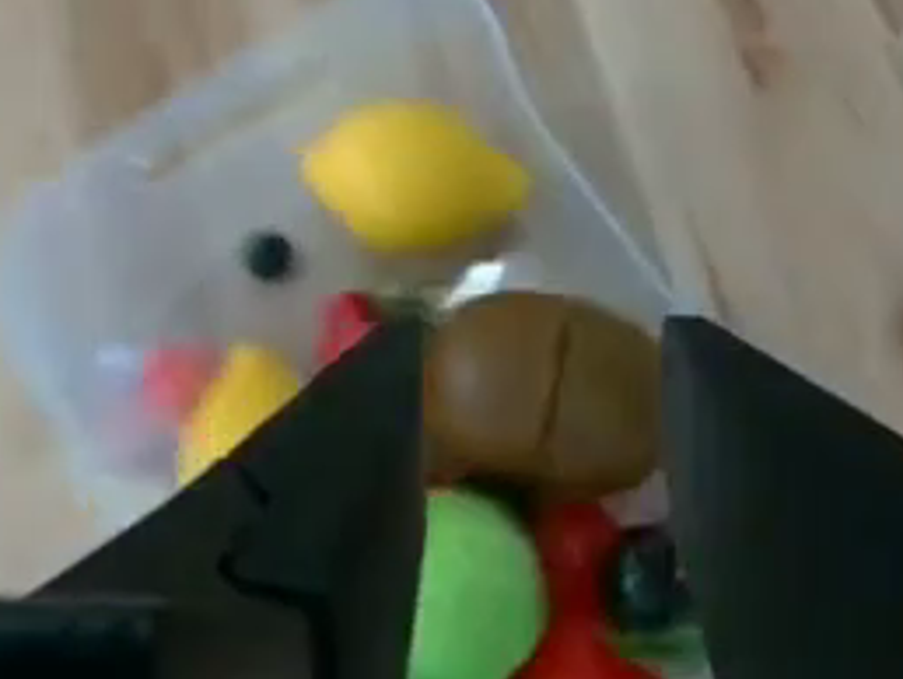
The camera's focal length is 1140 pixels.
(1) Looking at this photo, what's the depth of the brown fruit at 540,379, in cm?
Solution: 27.7 centimeters.
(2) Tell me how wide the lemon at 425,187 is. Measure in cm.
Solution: 4.7 centimeters.
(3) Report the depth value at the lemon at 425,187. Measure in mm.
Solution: 307 millimeters.
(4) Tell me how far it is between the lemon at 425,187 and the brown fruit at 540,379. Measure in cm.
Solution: 6.3 centimeters.
